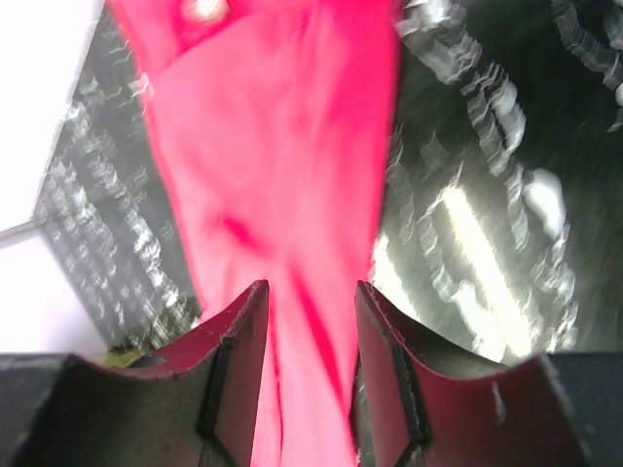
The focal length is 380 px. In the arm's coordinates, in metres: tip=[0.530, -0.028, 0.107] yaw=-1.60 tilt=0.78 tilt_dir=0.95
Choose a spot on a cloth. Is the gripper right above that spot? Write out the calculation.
Cloth: at (269, 101)
Going straight down, the gripper lands at: (415, 216)
Gap right in the image ~ -0.101 m
Gap up in the image ~ 0.054 m
Image right, in the arm's axes = (cos(yaw), sin(yaw)) = (cos(-1.60), sin(-1.60)) = (-0.029, -1.000)
Image up, in the arm's axes = (-sin(yaw), cos(yaw)) = (1.000, -0.029)
Move = gap right * image right + gap up * image up = -0.101 * (-0.029, -1.000) + 0.054 * (1.000, -0.029) = (0.057, 0.099) m
Goal = tip + move = (0.530, -0.028) + (0.057, 0.099) = (0.587, 0.071) m
Distance to move = sqrt(0.057**2 + 0.099**2) = 0.114 m
Lined up (within 0.02 m)? 0.114 >= 0.02, so no
